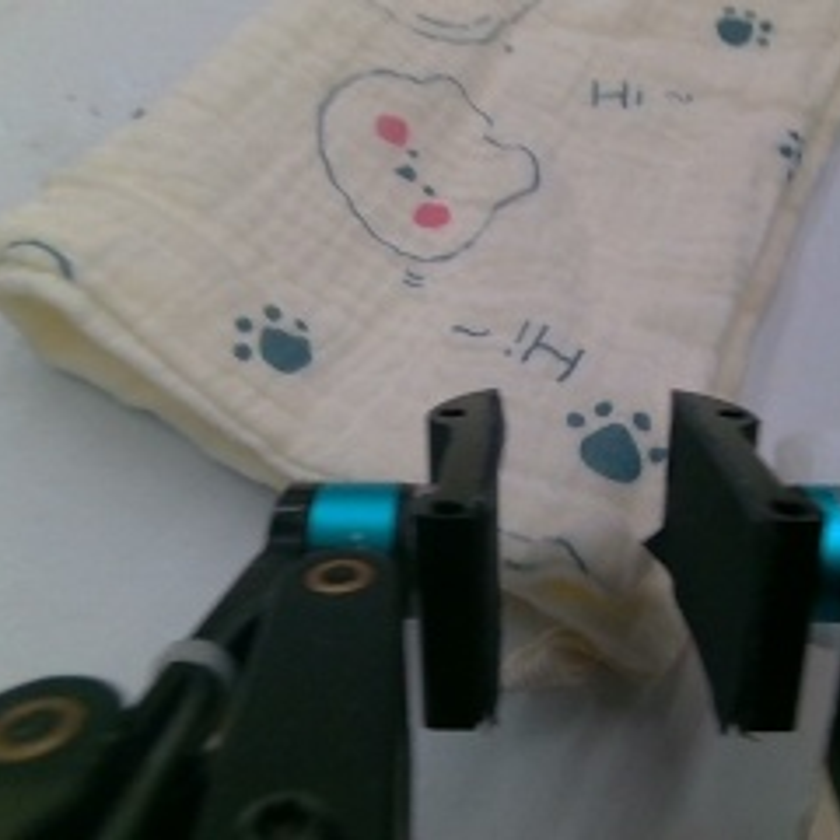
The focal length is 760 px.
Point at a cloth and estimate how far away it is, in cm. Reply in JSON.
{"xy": [446, 201], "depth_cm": 17.8}
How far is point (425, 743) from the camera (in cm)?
11.7
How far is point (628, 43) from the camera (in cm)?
21.3
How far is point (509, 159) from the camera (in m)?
0.189
